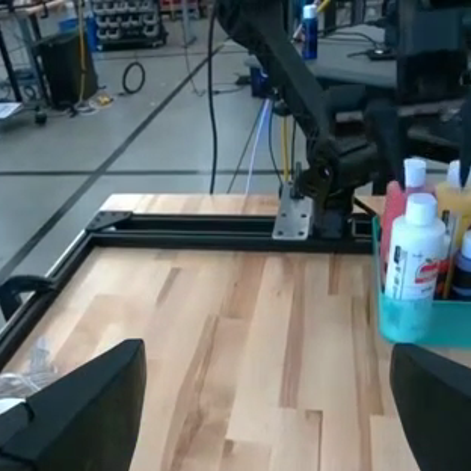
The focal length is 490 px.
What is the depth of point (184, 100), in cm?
420.0
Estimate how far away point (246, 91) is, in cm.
426.1
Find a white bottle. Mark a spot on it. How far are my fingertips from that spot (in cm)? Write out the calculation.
Where the fingertips would meet: at (270, 361), depth ≈ 11.0 cm
White bottle: at (417, 251), depth ≈ 46.6 cm
Forward = object depth - fingertip depth = 46.6 - 11.0 = 35.6 cm
Right of the fingertips ≈ 17.4 cm
Down from the fingertips ≈ -4.3 cm
Straight-line distance = √(forward² + right² + down²) = √(35.6² + 17.4² + (-4.3)²) = 39.9 cm
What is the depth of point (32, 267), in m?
2.282
